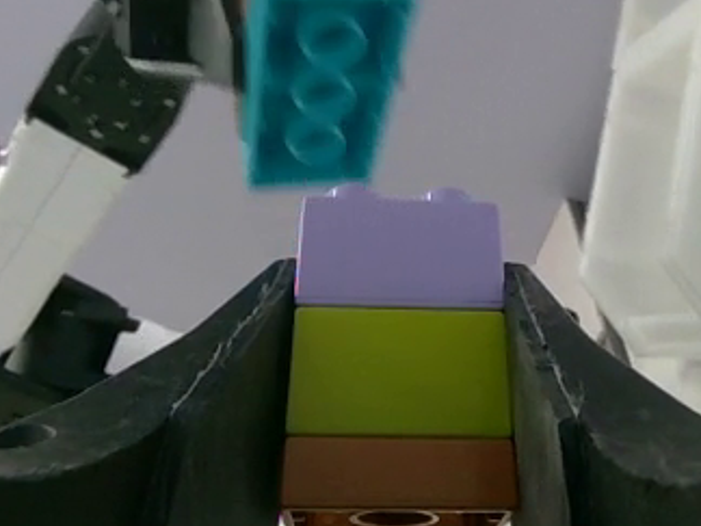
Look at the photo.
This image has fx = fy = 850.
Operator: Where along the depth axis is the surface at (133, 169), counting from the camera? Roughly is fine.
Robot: 16 inches
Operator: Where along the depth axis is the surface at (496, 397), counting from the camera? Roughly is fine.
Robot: 5 inches
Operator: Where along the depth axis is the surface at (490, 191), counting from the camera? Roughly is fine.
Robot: 32 inches
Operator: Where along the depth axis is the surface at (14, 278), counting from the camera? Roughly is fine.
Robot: 19 inches
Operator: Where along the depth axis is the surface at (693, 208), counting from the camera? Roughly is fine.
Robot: 16 inches
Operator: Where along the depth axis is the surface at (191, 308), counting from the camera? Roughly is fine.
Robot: 35 inches
